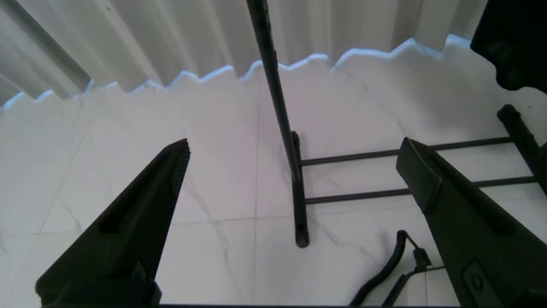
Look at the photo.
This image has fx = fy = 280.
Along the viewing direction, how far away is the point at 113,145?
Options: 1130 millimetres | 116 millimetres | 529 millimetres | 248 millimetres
1130 millimetres
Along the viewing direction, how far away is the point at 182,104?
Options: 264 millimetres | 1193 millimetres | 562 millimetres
1193 millimetres
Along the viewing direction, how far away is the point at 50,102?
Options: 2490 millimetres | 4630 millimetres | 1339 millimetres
1339 millimetres
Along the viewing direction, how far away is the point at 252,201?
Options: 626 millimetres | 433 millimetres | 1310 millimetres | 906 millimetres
906 millimetres
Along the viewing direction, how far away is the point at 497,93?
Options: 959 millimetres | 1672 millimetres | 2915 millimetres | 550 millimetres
959 millimetres
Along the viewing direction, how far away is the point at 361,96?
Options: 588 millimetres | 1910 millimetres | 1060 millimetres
1060 millimetres
